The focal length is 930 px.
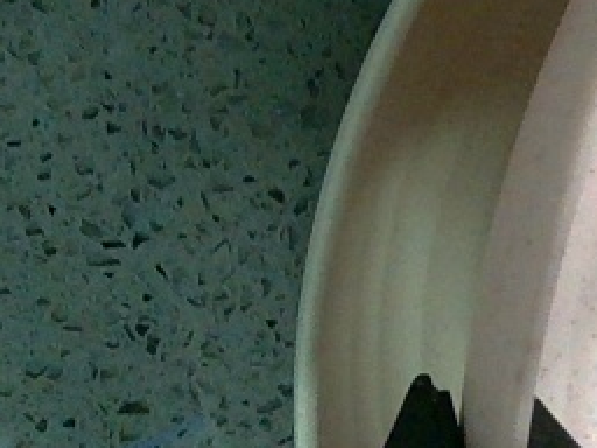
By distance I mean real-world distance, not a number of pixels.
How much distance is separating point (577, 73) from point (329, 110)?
0.236 feet

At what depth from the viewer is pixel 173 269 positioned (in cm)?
14.0

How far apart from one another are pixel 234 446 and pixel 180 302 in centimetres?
2.5

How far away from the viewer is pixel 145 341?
14.1 cm

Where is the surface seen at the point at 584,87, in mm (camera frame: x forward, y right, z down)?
(73, 23, -11)

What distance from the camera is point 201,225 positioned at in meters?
0.140

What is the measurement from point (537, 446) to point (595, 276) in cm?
3.7

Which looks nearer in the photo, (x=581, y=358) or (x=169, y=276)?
(x=581, y=358)

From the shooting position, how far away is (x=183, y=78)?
136 mm

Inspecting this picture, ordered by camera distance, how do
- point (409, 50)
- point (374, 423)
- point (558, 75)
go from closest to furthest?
point (558, 75) < point (409, 50) < point (374, 423)

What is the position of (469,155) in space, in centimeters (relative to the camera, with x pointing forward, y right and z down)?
(13.6, 2.5, -1.0)

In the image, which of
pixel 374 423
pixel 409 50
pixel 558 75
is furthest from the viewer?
pixel 374 423

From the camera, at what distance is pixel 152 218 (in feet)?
0.452

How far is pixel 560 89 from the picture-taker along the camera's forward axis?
74mm

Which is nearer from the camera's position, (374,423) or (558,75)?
(558,75)

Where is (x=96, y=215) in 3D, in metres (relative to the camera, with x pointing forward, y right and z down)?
(0.135, -0.029, -0.001)

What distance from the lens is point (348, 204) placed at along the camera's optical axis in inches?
4.67

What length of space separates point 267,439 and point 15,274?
4.7 centimetres

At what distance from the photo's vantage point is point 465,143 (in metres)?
0.134

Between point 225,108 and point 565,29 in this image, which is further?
point 225,108

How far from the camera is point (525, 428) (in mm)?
78
